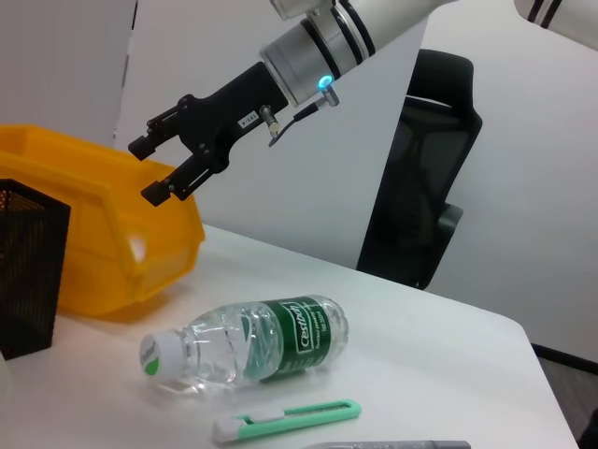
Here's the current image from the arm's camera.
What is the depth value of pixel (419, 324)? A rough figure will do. 0.7 meters
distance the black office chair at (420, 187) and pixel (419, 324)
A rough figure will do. 1.6 meters
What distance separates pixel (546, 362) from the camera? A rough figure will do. 2.7 meters
